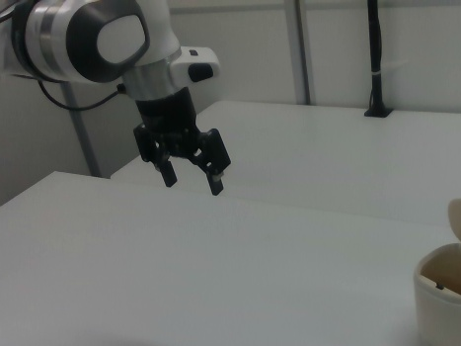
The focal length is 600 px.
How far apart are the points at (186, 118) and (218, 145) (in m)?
0.059
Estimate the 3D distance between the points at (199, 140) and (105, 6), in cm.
22.6
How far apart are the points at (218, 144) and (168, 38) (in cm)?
15.7
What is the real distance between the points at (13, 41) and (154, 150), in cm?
27.1
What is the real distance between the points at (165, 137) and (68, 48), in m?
0.226
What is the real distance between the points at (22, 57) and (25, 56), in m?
0.007
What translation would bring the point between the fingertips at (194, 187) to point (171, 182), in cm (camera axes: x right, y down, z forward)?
-4.0, -0.9, 1.7
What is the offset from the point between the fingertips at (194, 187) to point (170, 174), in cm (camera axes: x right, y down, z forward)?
-4.1, -2.1, 1.2
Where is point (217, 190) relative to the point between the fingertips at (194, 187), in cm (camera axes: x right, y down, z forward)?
3.9, 0.7, -3.5
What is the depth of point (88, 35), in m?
0.660
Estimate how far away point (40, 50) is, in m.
0.686
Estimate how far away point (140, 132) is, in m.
0.889
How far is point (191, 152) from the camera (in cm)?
85.9
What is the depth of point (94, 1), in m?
0.673
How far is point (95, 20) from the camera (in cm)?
66.3
